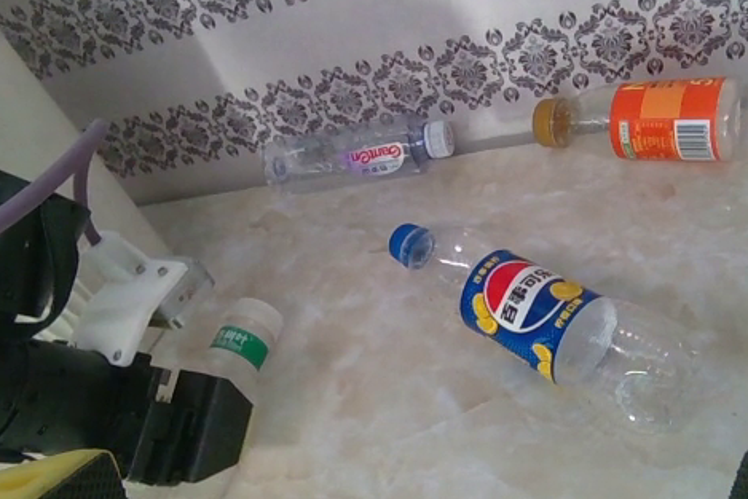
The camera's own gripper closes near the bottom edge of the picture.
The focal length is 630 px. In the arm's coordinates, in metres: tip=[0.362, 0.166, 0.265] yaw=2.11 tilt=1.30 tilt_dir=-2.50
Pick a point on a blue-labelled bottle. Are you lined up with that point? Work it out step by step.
Blue-labelled bottle: pixel (608, 348)
Going straight down, the gripper lands: below the picture
Offset right in the picture ≈ 0.027 m
Offset up in the picture ≈ 0.178 m
Picture right, in the arm's axes = (cos(yaw), sin(yaw)) = (cos(2.11), sin(2.11)) = (-0.513, 0.858)
Picture up, in the arm's axes = (-sin(yaw), cos(yaw)) = (-0.858, -0.513)
Move = offset right × picture right + offset up × picture up = 0.027 × (-0.513, 0.858) + 0.178 × (-0.858, -0.513) = (-0.167, -0.068) m
Goal = tip + move = (0.362, 0.166) + (-0.167, -0.068) = (0.195, 0.098) m
Distance to move = √((-0.167)² + (-0.068)²) = 0.180 m
Lined up (within 0.02 m)? 0.180 ≥ 0.02, so no
